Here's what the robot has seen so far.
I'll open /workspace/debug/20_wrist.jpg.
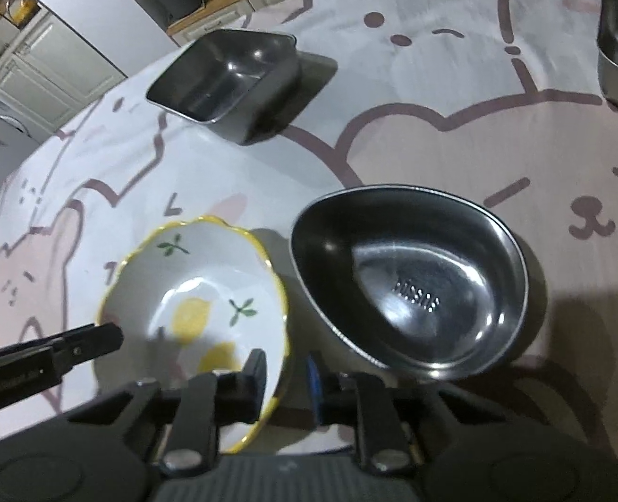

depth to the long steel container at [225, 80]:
33.2 centimetres
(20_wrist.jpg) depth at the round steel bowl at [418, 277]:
18.7 centimetres
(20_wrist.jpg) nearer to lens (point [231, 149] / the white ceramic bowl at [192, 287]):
The white ceramic bowl at [192, 287]
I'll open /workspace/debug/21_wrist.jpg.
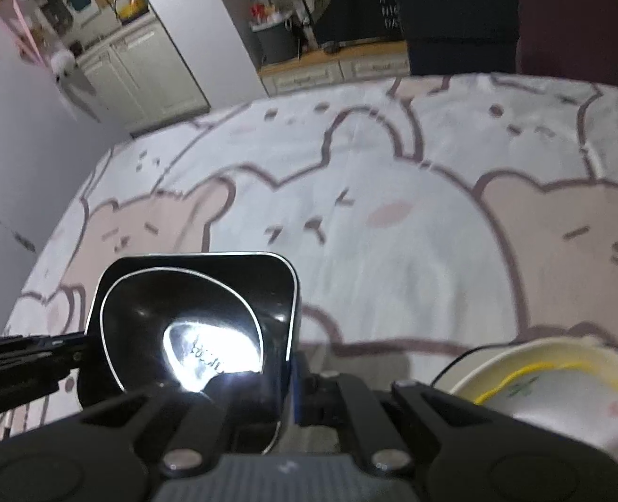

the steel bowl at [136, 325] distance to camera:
18.4 centimetres
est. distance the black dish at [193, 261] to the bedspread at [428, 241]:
22.7 centimetres
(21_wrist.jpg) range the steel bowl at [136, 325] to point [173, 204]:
33.8 centimetres
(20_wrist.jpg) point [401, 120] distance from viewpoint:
24.0 centimetres
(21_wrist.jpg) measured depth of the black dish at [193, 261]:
18.5 centimetres
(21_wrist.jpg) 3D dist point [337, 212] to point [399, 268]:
10.1 centimetres
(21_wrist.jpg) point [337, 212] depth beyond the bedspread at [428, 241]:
5.5 centimetres
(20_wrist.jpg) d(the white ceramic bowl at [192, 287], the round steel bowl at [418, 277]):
14.0 centimetres
